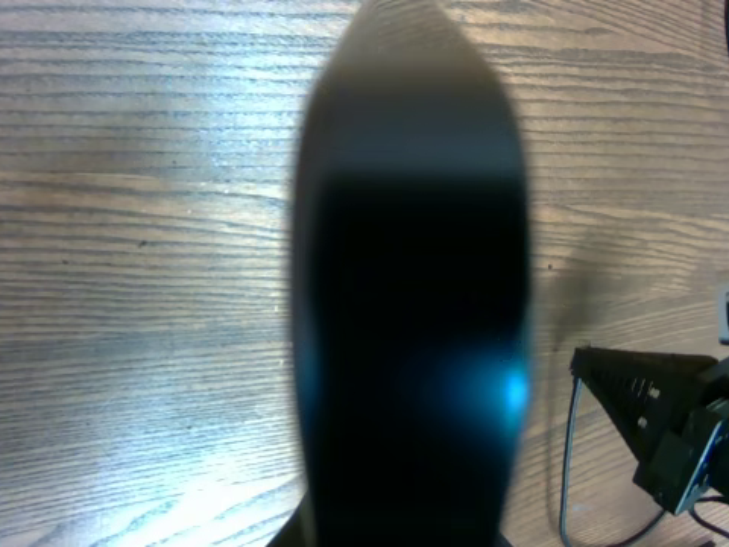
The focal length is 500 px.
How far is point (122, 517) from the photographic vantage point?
0.254 m

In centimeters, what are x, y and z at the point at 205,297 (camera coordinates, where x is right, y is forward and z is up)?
(-7.7, 24.9, -1.2)

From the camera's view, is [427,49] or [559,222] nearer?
[427,49]

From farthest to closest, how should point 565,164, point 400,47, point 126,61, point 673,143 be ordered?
point 673,143 → point 565,164 → point 400,47 → point 126,61

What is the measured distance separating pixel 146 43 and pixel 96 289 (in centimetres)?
11.0

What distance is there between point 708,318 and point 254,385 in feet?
1.380

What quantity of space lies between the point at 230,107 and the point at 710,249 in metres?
0.421

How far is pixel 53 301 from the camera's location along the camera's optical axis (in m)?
0.224

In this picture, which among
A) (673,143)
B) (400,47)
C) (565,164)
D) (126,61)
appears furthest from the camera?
(673,143)

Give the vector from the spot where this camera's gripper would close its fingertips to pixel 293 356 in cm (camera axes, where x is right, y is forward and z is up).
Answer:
(-4.5, 18.0, -1.1)

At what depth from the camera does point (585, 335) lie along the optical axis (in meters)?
0.372

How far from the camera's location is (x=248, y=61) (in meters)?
0.236

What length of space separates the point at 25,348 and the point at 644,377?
323 millimetres

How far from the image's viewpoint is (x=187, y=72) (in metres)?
0.226

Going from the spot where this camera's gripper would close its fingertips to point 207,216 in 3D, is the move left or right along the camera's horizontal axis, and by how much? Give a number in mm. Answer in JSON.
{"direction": "left", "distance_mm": 81}

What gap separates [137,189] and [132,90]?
0.042 m

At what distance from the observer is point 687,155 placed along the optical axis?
0.381 m

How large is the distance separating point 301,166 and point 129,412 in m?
0.146

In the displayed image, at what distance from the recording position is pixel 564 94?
31.7 centimetres

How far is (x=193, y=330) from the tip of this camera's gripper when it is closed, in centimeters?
18.0

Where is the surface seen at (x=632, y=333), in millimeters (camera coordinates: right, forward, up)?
(225, 396, -50)

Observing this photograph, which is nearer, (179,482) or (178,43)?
(178,43)

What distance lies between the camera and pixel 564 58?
31.1 centimetres

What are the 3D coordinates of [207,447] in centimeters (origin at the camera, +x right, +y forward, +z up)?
(-8.2, 26.5, -9.1)

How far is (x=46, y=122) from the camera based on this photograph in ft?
0.689

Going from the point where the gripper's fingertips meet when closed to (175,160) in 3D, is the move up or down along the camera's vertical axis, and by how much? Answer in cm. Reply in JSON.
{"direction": "up", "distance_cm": 8.5}
